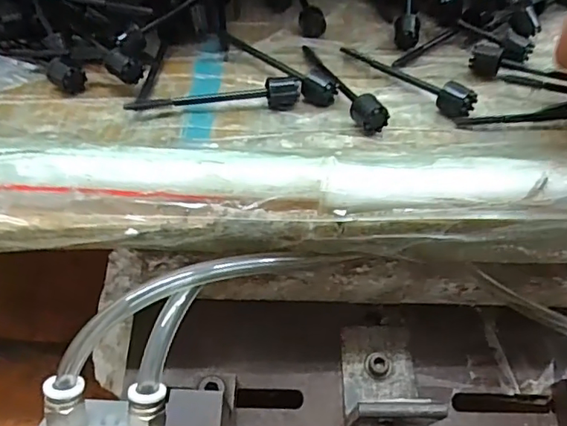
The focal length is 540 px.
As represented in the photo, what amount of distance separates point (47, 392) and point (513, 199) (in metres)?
0.195

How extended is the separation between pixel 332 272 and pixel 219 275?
0.101m

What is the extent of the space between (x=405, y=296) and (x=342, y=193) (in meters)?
0.111

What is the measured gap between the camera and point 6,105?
27.8 cm

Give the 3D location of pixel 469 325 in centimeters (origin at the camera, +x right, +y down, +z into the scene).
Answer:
(9.7, 5.9, 28.2)

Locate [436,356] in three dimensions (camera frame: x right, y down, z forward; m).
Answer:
(0.077, 0.072, 0.273)

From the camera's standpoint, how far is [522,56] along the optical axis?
315mm

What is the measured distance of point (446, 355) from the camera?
0.896 feet

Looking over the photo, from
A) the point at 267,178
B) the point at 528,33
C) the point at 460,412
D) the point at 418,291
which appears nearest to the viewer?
the point at 267,178

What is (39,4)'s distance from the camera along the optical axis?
293mm

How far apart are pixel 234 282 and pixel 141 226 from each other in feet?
0.316

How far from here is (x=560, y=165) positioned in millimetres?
229

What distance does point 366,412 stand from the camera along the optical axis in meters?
0.213

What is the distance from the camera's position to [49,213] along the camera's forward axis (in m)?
0.222

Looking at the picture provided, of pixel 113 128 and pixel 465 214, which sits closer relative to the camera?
pixel 465 214

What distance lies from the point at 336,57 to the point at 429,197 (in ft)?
0.439

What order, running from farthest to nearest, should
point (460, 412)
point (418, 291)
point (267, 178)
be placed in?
point (418, 291) → point (460, 412) → point (267, 178)

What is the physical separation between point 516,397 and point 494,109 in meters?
0.147

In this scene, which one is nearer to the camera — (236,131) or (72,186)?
(72,186)

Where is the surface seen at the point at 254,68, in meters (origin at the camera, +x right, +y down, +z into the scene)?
(-0.017, -0.082, 0.309)

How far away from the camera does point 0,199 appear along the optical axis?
0.733 feet

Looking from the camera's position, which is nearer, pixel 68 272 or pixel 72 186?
pixel 72 186

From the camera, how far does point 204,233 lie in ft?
0.733
